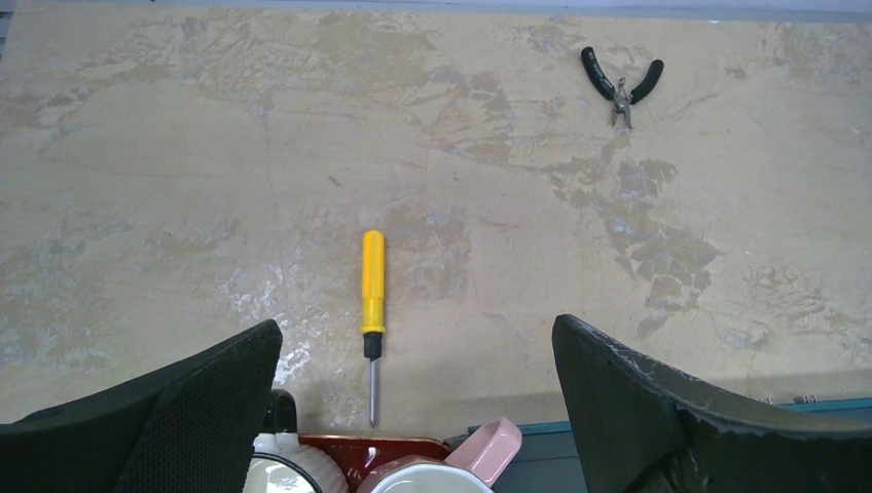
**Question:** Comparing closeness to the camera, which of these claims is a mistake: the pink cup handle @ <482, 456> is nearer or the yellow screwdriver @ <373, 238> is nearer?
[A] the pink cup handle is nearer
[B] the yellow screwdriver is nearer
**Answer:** B

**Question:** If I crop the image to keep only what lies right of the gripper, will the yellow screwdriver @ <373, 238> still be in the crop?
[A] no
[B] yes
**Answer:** A

